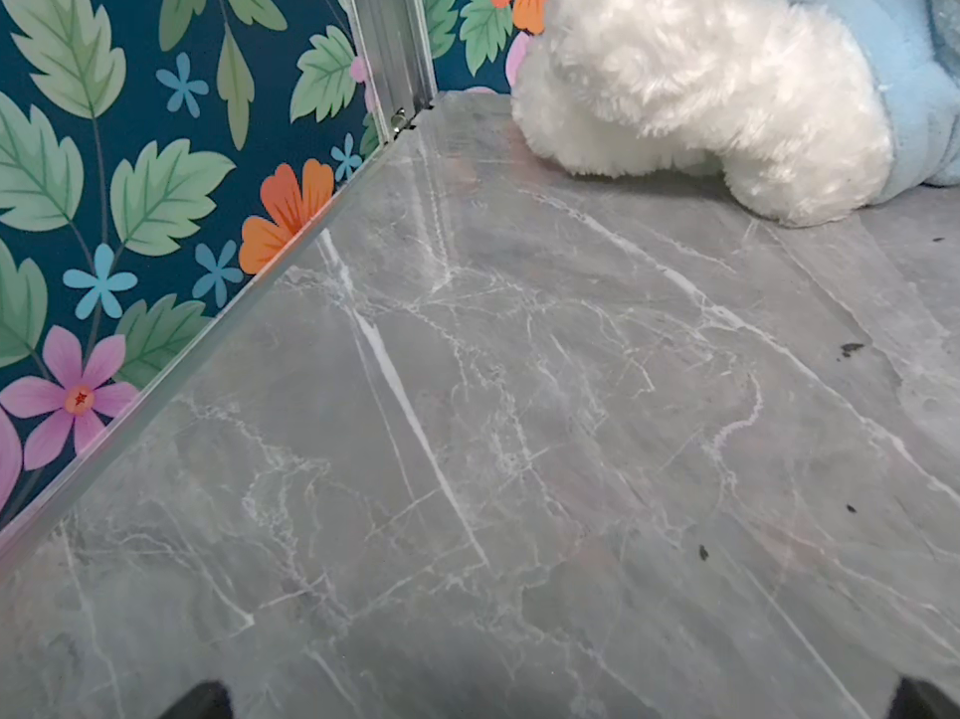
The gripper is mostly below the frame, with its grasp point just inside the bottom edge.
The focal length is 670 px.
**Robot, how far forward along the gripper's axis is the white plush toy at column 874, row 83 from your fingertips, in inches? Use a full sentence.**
The approach depth from the fingertips to the white plush toy at column 874, row 83 is about 9.1 in.

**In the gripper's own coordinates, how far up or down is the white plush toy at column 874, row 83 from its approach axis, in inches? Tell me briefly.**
Move 2.0 in up.

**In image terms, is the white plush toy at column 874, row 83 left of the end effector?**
No

